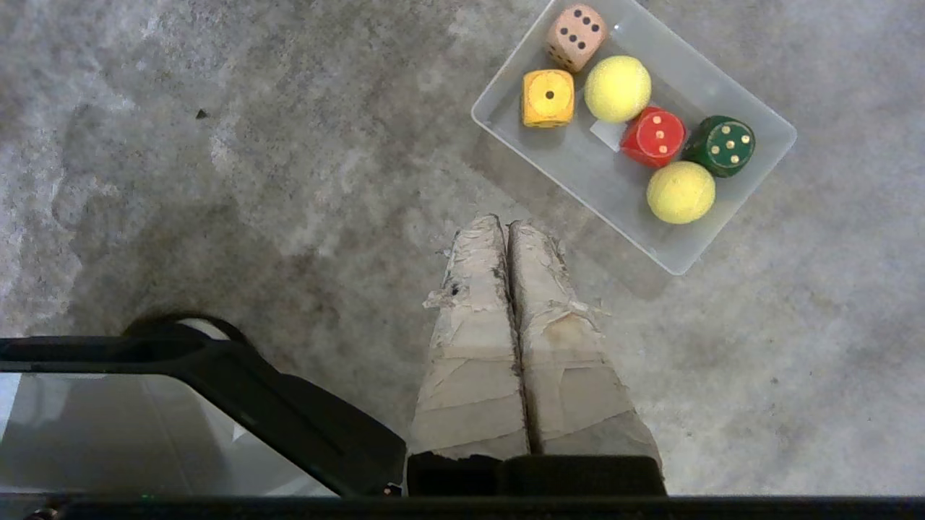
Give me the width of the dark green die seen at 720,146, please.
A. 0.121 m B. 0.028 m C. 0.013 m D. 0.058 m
D. 0.058 m

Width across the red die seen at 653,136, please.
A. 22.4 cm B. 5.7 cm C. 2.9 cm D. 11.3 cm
B. 5.7 cm

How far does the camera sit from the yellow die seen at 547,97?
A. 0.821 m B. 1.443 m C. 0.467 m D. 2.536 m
C. 0.467 m

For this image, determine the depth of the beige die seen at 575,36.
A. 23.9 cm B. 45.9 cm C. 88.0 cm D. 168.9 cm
B. 45.9 cm

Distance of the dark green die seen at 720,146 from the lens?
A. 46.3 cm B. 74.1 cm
A. 46.3 cm

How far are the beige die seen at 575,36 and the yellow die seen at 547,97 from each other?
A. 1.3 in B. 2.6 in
B. 2.6 in

